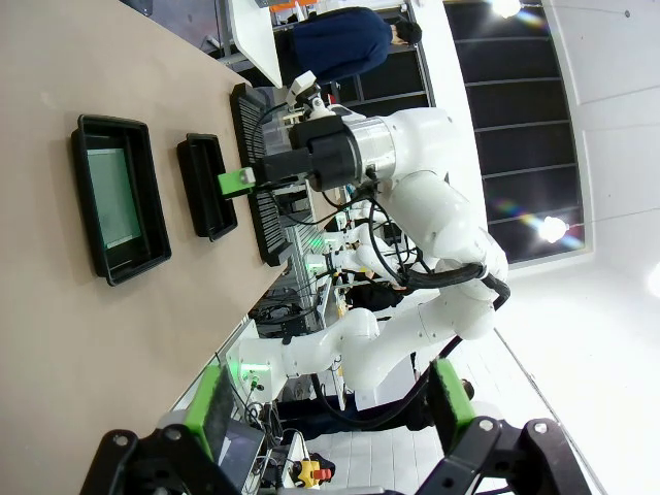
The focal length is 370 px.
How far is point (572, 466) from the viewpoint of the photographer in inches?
2.89

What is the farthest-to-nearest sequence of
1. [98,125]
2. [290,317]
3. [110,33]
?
[290,317], [110,33], [98,125]

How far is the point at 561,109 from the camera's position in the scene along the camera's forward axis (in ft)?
14.120

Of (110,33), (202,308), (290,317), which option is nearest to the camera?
(110,33)

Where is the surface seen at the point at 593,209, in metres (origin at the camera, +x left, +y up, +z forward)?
(-3.683, 0.601, 4.271)

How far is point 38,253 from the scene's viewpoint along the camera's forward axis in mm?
275

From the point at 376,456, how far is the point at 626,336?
2.759 m

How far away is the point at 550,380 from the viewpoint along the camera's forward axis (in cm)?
287.1

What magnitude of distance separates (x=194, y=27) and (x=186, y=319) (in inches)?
115.08

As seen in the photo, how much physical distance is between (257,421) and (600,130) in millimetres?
4999

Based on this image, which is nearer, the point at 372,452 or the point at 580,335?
the point at 372,452

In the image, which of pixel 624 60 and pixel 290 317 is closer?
pixel 290 317

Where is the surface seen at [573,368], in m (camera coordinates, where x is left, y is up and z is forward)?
(-2.289, -1.086, 2.852)

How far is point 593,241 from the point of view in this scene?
4.404 m

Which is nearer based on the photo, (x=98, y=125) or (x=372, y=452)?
(x=98, y=125)

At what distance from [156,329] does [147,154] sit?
0.770 ft

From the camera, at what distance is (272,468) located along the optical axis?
1019 mm

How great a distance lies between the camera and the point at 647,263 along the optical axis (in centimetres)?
324.9

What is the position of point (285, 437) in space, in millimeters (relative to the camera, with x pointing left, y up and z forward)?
(162, -668, 1228)

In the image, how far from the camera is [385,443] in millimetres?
2872

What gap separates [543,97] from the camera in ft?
14.142

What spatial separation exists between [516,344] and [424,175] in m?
3.763

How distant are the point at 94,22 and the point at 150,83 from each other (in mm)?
156
